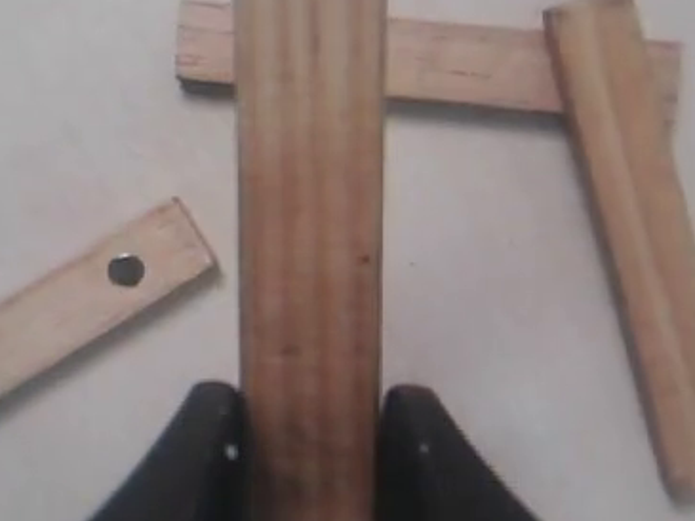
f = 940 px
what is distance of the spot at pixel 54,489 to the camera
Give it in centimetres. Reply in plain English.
The distance between the lens and the spot at pixel 54,489 is 20.8 centimetres.
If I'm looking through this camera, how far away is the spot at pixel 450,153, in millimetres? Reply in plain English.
Seen from the camera, the spot at pixel 450,153 lies at a depth of 208 millimetres.
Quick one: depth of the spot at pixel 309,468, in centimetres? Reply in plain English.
The spot at pixel 309,468 appears at a camera distance of 10.2 centimetres.
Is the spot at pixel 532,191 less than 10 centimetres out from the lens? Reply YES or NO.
NO
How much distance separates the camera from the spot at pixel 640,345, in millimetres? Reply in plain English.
The spot at pixel 640,345 sits 204 millimetres from the camera.
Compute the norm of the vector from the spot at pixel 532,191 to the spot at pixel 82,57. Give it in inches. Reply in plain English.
The direct distance between the spot at pixel 532,191 and the spot at pixel 82,57 works out to 4.1 inches.
